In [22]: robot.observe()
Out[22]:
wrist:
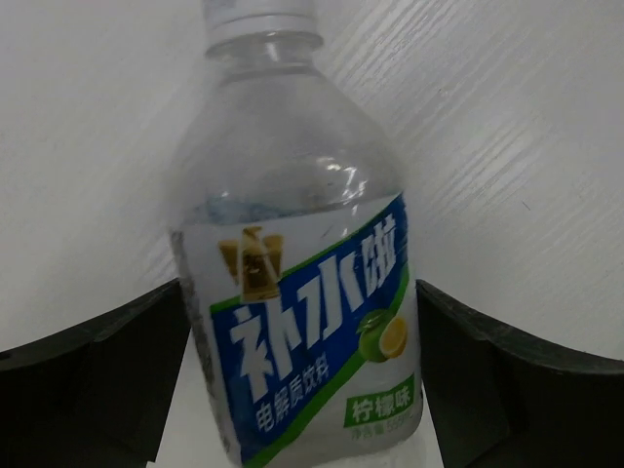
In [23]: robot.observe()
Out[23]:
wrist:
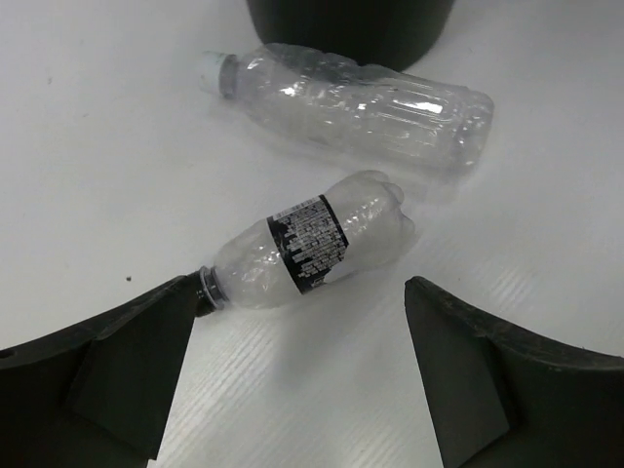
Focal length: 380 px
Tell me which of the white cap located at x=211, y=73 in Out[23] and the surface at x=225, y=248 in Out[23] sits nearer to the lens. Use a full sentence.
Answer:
For the white cap located at x=211, y=73 in Out[23] versus the surface at x=225, y=248 in Out[23], closer to the camera is the surface at x=225, y=248 in Out[23].
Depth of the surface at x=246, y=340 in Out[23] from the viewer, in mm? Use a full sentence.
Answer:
The surface at x=246, y=340 in Out[23] has a depth from the camera of 273 mm.
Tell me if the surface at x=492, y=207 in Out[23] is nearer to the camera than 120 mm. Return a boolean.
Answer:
false
